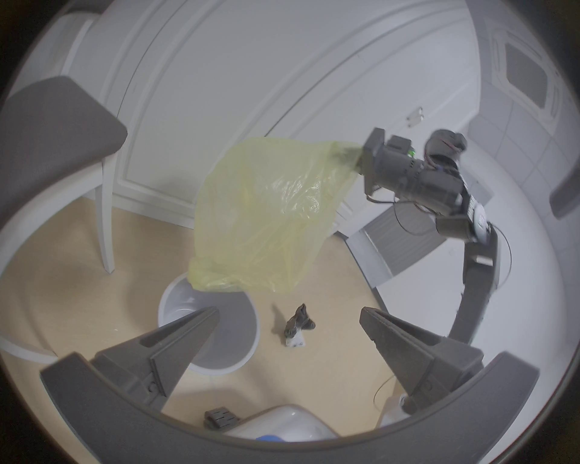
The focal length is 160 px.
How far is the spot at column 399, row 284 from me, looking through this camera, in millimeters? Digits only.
1868
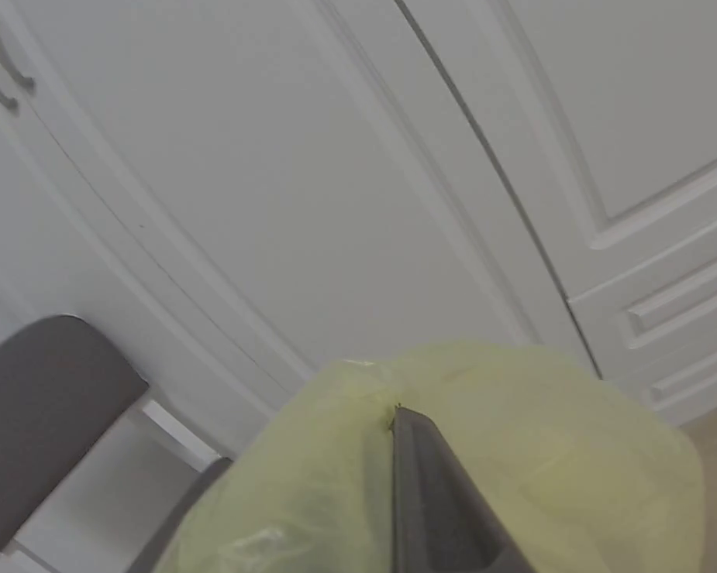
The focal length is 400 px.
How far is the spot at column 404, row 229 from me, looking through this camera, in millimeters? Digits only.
400
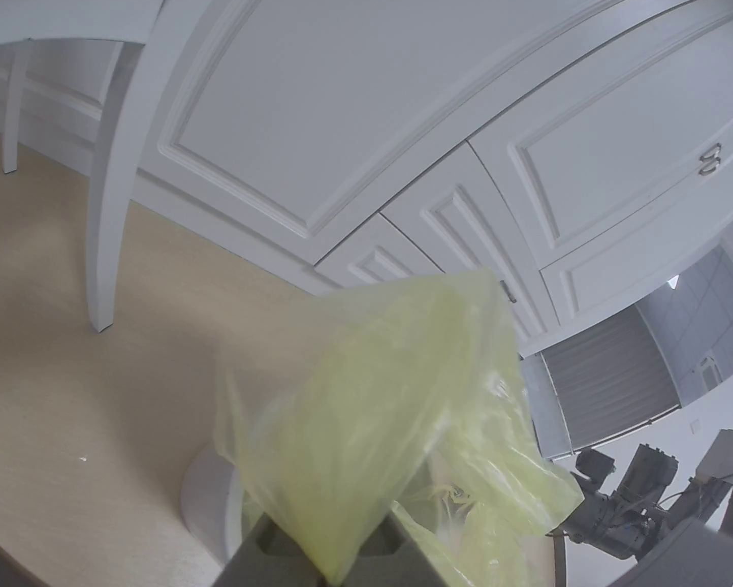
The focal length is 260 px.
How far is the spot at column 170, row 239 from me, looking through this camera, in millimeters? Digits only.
398
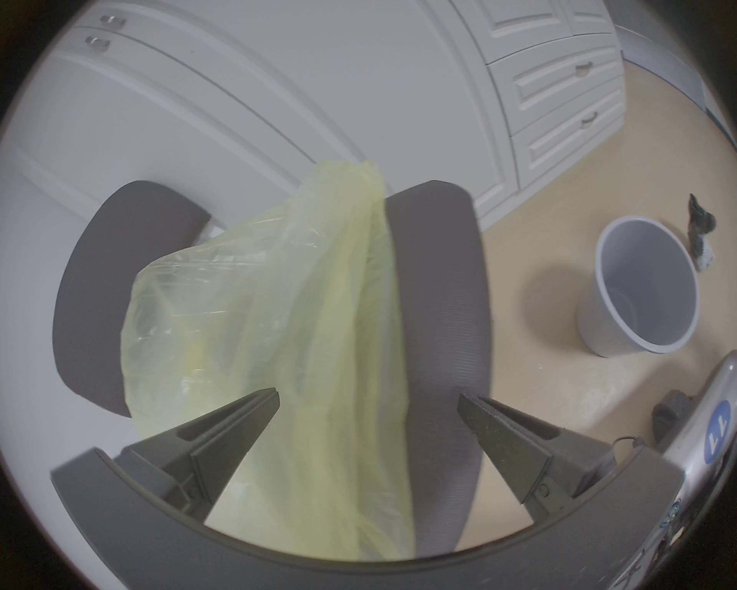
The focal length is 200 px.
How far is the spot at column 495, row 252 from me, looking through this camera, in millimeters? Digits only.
538
